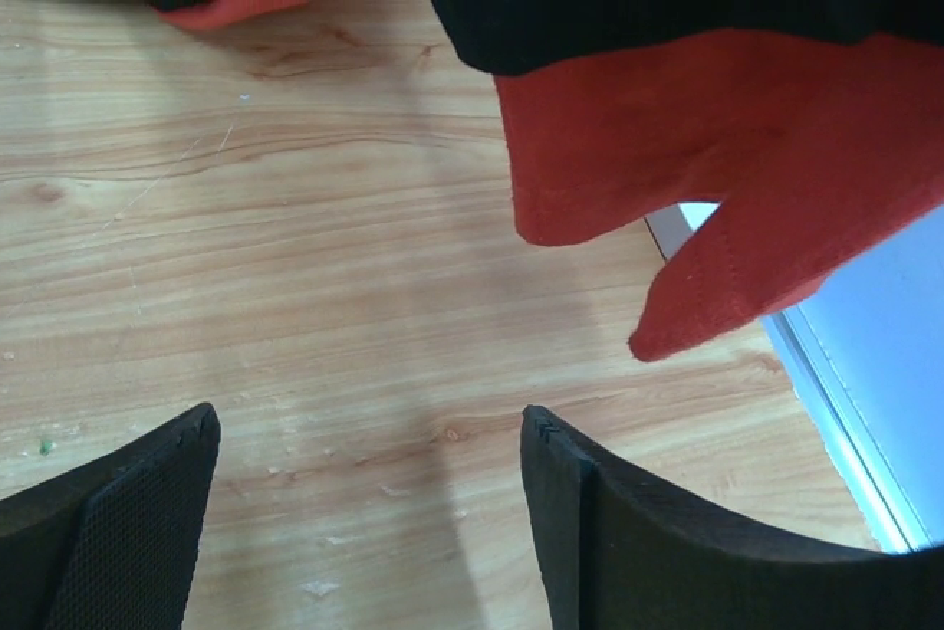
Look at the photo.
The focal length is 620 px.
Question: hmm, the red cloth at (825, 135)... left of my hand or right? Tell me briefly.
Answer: Easy: right.

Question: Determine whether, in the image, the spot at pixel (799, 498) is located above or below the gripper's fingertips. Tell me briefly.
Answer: The spot at pixel (799, 498) appears below the gripper's fingertips in the image.

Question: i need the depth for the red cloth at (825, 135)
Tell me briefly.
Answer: Close to 3.4 inches.

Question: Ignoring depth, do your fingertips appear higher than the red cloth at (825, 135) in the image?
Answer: No.

